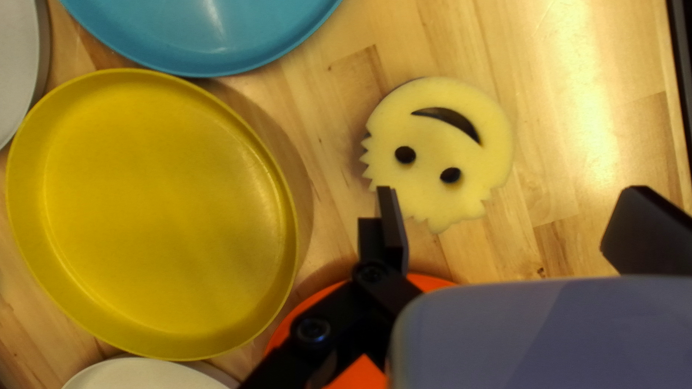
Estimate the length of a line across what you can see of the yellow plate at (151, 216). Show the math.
Actual span ≈ 25.0 cm
Opposite edges: (46, 94), (258, 334)
Span in the image = √((258 − 46)² + (334 − 94)²) = 320 px
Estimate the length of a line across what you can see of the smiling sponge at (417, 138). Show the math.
Actual span ≈ 9.8 cm
Opposite edges: (373, 111), (496, 187)
Span in the image = √((496 − 373)² + (187 − 111)²) = 145 px
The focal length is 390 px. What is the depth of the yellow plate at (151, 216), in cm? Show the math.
Depth = focal length × actual span / span in the image = 390 × 25.0 / 320 = 30.5 cm
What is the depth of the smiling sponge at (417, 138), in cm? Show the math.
Depth = focal length × actual span / span in the image = 390 × 9.8 / 145 = 26.4 cm
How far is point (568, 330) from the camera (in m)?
0.068
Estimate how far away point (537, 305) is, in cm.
7.4
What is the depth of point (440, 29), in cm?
26.9
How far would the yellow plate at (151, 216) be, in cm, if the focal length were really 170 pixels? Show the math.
Depth = focal length × actual span / span in the image = 170 × 25.0 / 320 = 13.3 cm
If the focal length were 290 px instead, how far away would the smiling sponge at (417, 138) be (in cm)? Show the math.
Depth = focal length × actual span / span in the image = 290 × 9.8 / 145 = 19.6 cm
